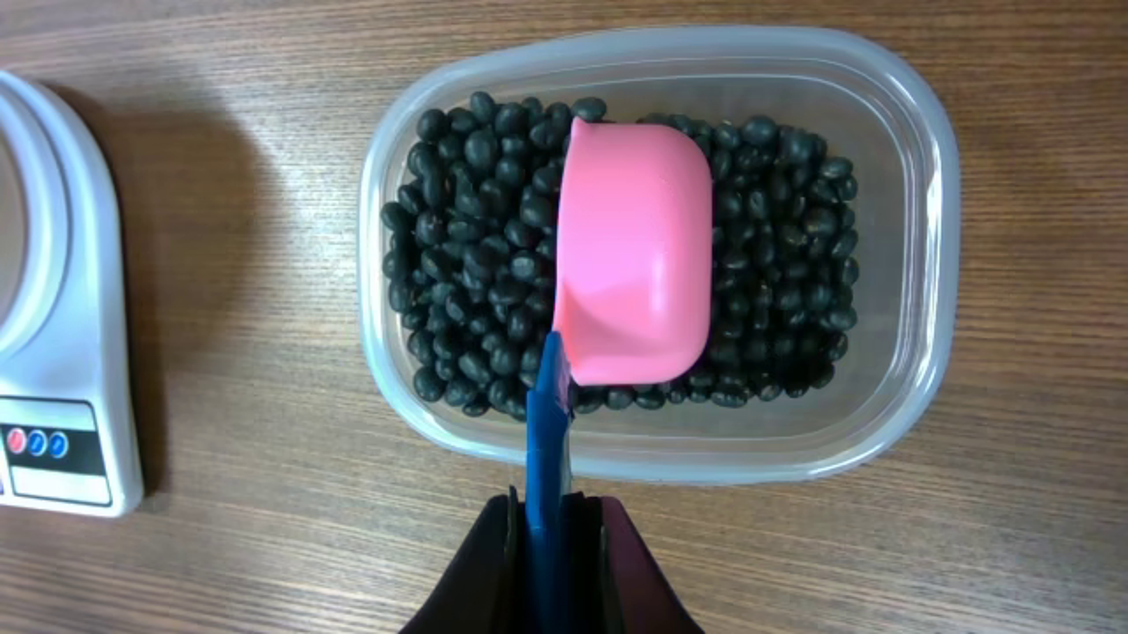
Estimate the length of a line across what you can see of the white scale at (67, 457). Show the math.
Actual size ≈ 19.8 cm
Opposite edges: (71, 110), (71, 511)
Size in pixels = 511 - 110 = 401 px
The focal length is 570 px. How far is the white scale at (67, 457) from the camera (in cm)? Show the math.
Depth = focal length · actual size / size in pixels = 570 · 19.8 / 401 = 28.1 cm
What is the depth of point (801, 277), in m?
0.179
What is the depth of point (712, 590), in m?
0.227
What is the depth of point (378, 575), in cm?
26.4
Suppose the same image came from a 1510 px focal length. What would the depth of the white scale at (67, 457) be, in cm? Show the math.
Depth = focal length · actual size / size in pixels = 1510 · 19.8 / 401 = 74.6 cm
